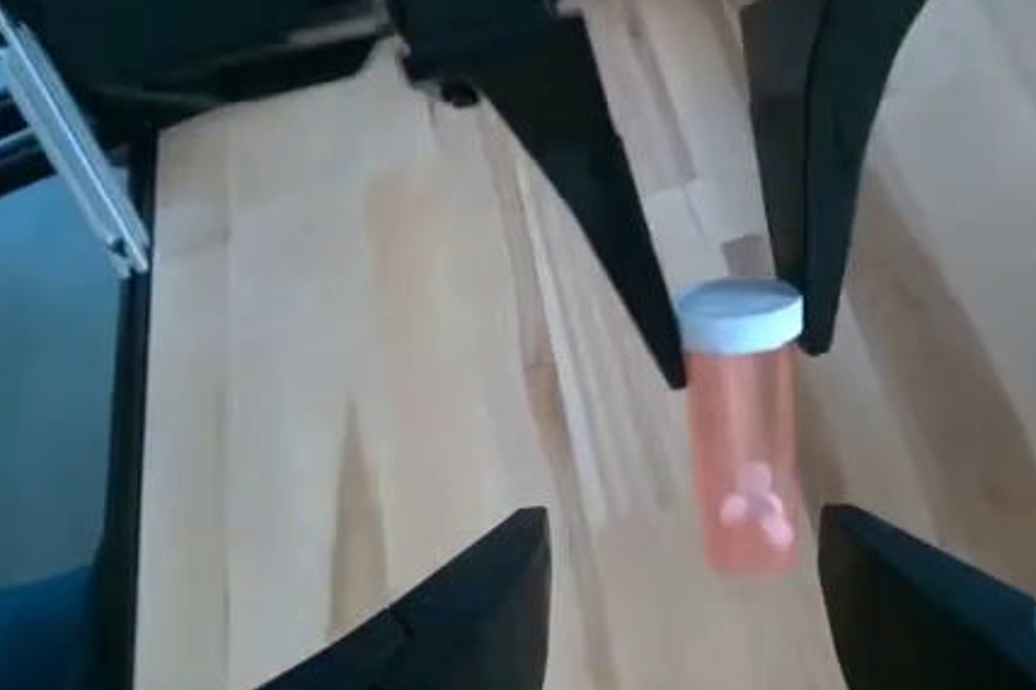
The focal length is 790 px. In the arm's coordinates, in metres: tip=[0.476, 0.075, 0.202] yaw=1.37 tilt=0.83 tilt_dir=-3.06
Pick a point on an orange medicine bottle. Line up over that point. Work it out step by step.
Orange medicine bottle: at (739, 313)
Spot straight below the gripper: (811, 677)
Gap right in the image ≈ 0.007 m (as if seen from straight overhead; perspective puts the point's pixel left of the landing spot)
Gap up in the image ≈ 0.043 m
Image right, in the arm's axes = (cos(yaw), sin(yaw)) = (cos(1.37), sin(1.37)) = (0.199, 0.980)
Image up, in the arm's axes = (-sin(yaw), cos(yaw)) = (-0.980, 0.199)
Move = gap right × image right + gap up × image up = 0.007 × (0.199, 0.980) + 0.043 × (-0.980, 0.199) = (-0.041, 0.015) m
New position = tip + move = (0.476, 0.075) + (-0.041, 0.015) = (0.435, 0.090) m
Length of the move = √((-0.041)² + 0.015²) = 0.044 m
Already lined up (within 0.02 m)? 0.044 ≥ 0.02, so no
